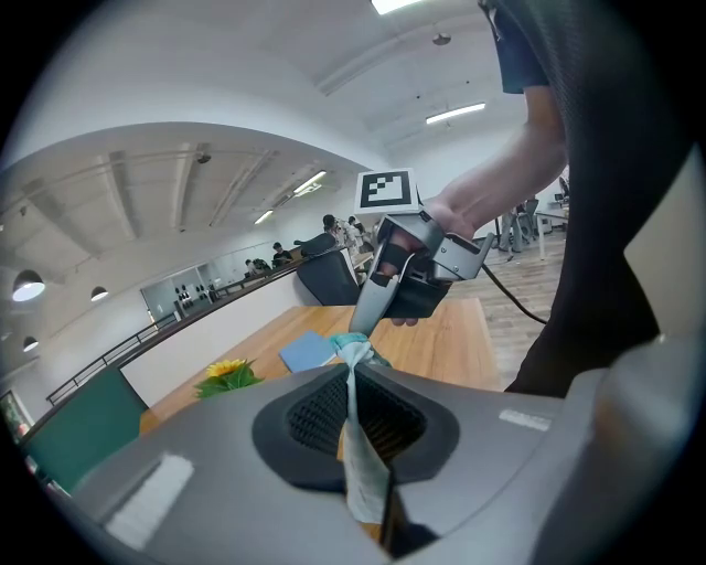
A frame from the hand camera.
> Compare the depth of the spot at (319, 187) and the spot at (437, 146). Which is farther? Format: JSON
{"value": "spot at (319, 187)"}
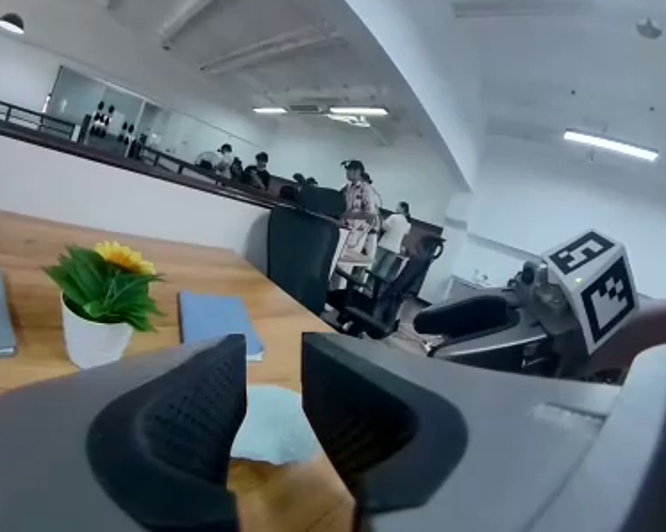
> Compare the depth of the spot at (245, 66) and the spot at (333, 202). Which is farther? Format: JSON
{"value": "spot at (245, 66)"}
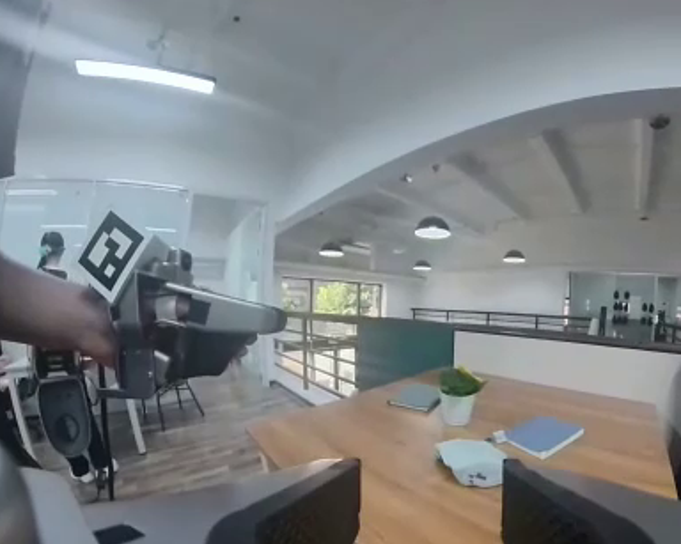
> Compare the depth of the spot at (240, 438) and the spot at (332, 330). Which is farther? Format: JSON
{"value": "spot at (332, 330)"}
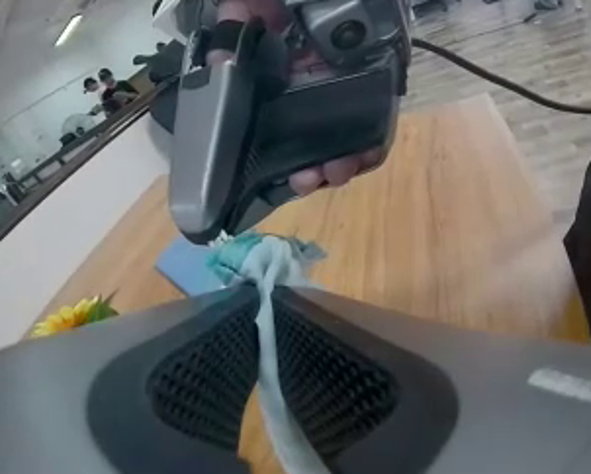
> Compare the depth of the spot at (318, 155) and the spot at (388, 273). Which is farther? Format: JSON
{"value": "spot at (388, 273)"}
